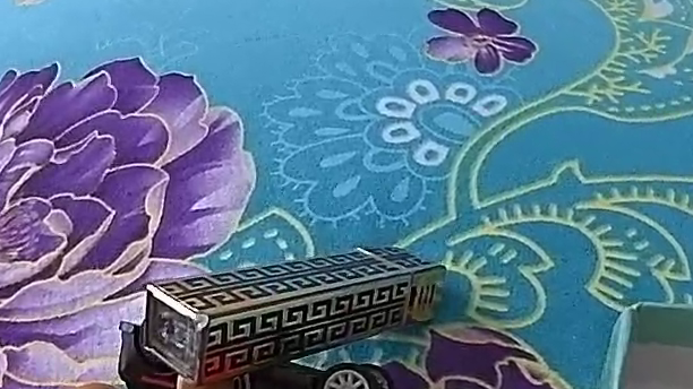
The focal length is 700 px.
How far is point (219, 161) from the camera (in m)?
0.235
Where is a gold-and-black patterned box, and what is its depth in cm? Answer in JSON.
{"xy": [298, 319], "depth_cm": 15.0}
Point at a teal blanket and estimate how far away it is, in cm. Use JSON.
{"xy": [332, 144], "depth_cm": 23.1}
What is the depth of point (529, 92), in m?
0.234
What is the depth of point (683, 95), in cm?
22.5
